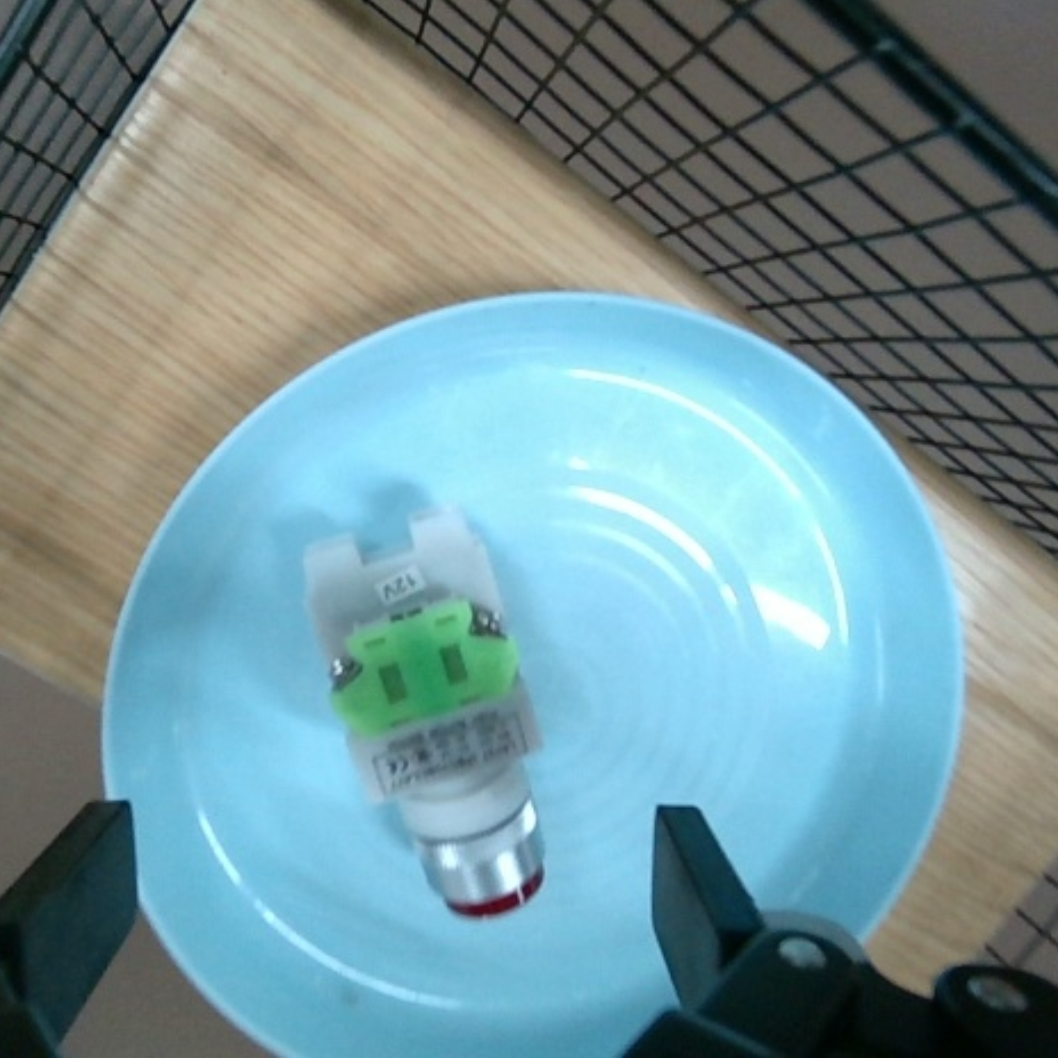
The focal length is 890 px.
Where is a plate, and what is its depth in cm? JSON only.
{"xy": [712, 546], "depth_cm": 19.7}
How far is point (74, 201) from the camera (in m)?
0.17
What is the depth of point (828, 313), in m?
0.35
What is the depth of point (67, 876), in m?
0.12
